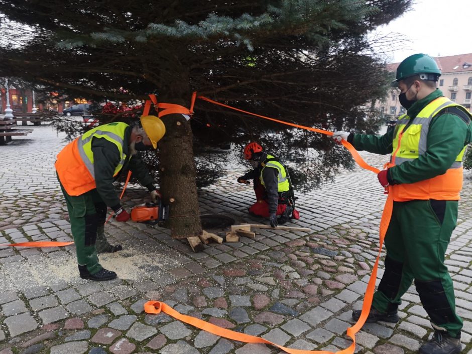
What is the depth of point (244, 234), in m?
5.012
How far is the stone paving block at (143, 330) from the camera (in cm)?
282.6
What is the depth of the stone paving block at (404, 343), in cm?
282.6
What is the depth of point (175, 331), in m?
2.855
